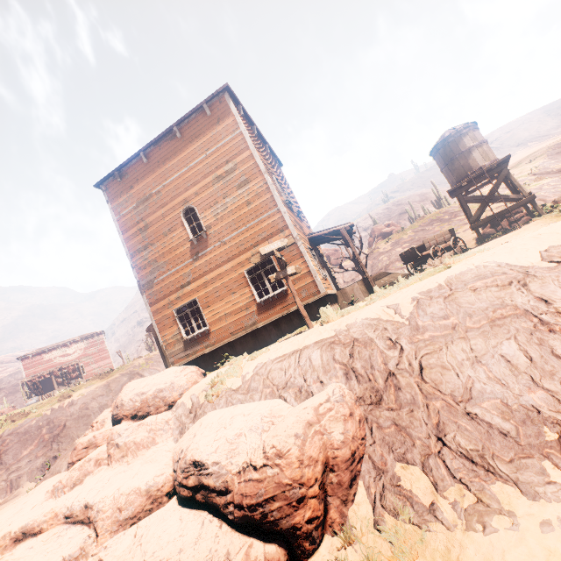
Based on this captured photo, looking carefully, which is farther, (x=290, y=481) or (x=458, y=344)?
(x=458, y=344)

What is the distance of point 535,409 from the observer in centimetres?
336

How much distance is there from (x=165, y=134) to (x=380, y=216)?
194 feet

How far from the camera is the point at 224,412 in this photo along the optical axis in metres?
5.65

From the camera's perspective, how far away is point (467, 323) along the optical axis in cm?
443

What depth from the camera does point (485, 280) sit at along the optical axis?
4781mm

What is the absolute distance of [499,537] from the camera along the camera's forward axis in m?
2.74

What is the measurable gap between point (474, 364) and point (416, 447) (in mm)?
1439

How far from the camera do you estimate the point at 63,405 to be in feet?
88.7

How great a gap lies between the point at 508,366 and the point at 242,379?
490cm

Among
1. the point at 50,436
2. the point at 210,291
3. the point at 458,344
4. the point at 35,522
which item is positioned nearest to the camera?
the point at 458,344

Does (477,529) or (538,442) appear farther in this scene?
(538,442)

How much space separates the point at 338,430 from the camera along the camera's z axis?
13.3 ft

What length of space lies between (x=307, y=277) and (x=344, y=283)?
23.9 meters

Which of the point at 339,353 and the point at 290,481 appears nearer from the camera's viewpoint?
the point at 290,481

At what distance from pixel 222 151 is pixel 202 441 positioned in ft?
38.1

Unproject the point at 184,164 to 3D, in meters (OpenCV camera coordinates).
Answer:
(-4.51, -5.45, 13.17)

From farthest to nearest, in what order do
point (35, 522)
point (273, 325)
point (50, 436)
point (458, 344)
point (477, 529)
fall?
point (50, 436)
point (273, 325)
point (35, 522)
point (458, 344)
point (477, 529)

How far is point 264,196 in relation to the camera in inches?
470

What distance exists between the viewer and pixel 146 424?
270 inches

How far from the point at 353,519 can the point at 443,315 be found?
129 inches

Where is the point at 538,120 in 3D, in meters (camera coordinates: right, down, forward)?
(67.87, -42.06, 73.75)

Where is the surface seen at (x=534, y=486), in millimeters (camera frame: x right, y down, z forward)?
(2684, 2174, 2967)
